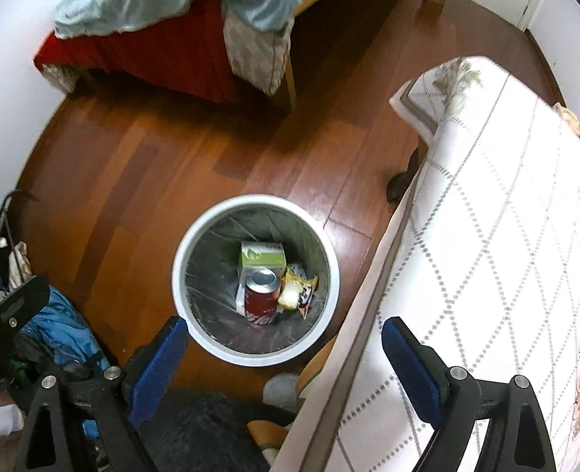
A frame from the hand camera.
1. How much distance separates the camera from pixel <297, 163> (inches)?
27.2 inches
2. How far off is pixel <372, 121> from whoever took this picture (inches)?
27.7 inches
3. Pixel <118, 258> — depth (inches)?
27.1 inches
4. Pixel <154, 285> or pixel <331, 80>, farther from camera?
pixel <331, 80>
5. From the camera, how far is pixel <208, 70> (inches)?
21.8 inches
